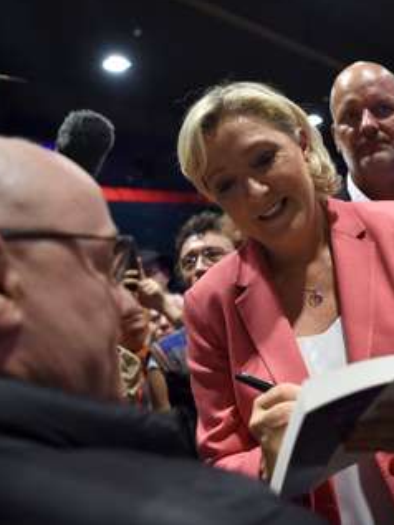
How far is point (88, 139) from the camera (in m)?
1.854
